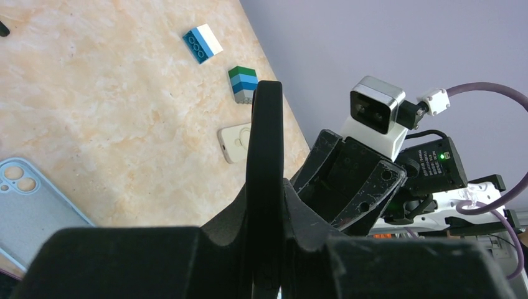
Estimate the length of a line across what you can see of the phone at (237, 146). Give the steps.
Real size: about 7.5 cm
Endpoints: (233, 126), (241, 160)
Apparent size = sqrt((241 - 233)^2 + (160 - 126)^2) = 35 px
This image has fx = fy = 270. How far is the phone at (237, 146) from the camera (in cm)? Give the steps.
Distance from the camera = focal length * real size / apparent size = 270 * 7.5 / 35 = 57.9 cm
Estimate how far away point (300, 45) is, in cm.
78.2
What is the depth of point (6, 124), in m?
0.31
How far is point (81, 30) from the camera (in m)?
0.40
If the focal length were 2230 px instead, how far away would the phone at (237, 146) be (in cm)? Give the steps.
Distance from the camera = focal length * real size / apparent size = 2230 * 7.5 / 35 = 477.9 cm
